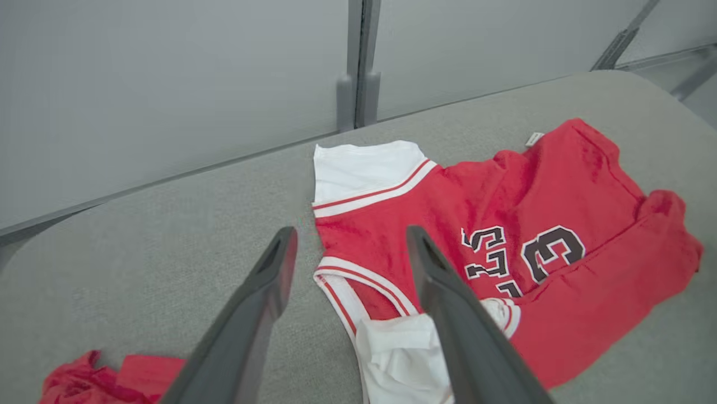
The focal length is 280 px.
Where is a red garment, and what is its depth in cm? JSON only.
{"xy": [571, 248], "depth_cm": 27.5}
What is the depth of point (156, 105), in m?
0.52
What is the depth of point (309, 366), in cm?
22.6
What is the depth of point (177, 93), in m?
0.52
